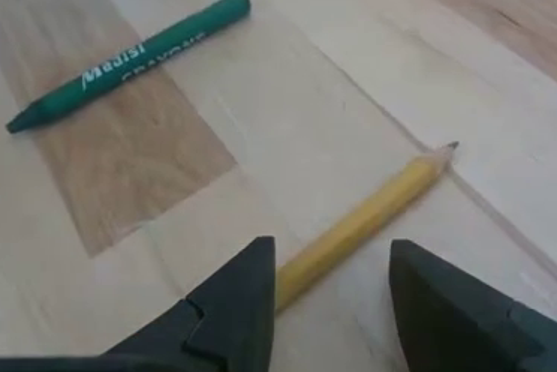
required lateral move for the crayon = left
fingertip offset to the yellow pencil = 0.8 cm right, 0.4 cm up and 1.2 cm forward
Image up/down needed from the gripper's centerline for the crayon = up
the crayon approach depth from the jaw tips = 6.4 cm
